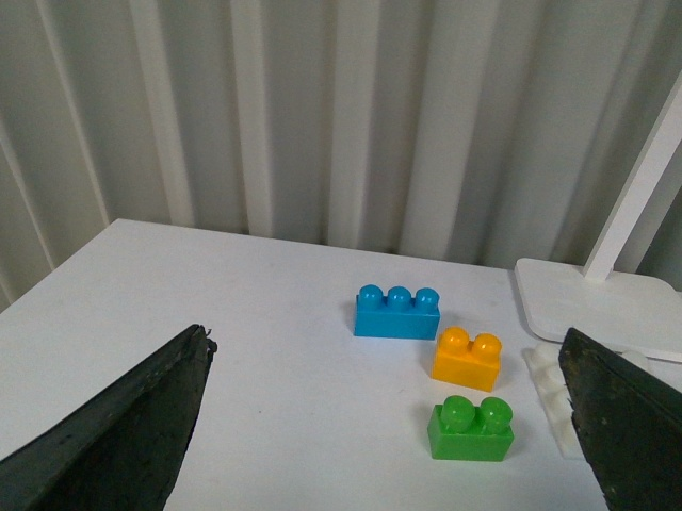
> What is the full left/right, up/down, forward/back move of the jaws toward the yellow block?
right 118 millimeters, down 239 millimeters, forward 245 millimeters
> How far away is the blue brick at pixel (x=396, y=314) from the hand's fingertips?
393 millimeters
